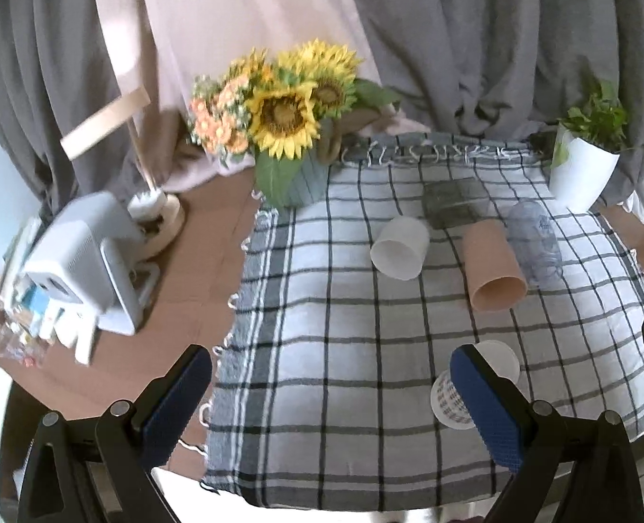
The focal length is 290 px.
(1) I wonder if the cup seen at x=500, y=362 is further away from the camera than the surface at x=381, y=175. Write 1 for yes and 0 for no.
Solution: 0
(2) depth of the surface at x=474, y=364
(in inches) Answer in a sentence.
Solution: The surface at x=474, y=364 lies at roughly 3.4 inches from the camera.
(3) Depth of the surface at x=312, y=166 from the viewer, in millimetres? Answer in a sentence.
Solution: From the lens, the surface at x=312, y=166 is about 445 millimetres away.
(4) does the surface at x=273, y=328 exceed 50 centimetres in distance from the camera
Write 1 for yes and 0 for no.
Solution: 0
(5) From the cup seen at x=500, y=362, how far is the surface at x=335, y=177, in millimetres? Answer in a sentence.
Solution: The 3D distance between the cup seen at x=500, y=362 and the surface at x=335, y=177 comes to 453 millimetres.
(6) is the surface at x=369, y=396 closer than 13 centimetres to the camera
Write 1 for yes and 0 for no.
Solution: 0
